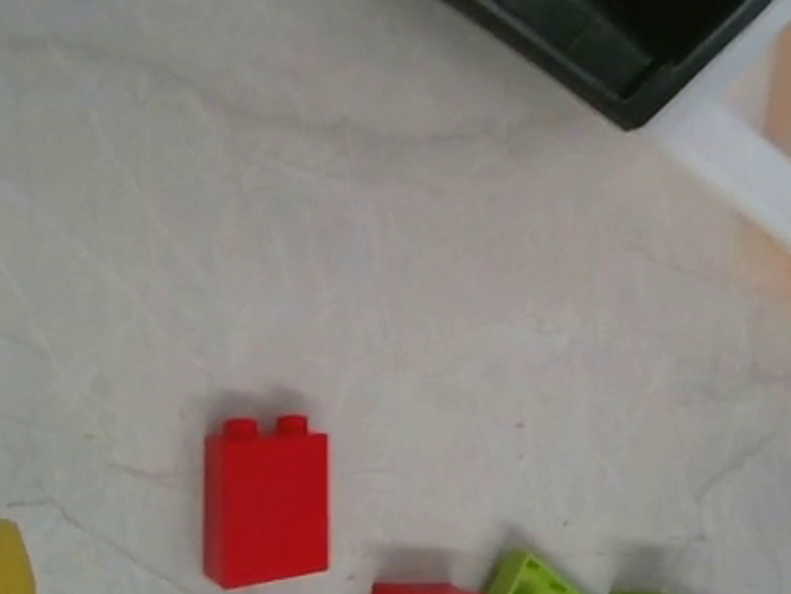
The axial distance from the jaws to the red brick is 4 in.
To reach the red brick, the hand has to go left.
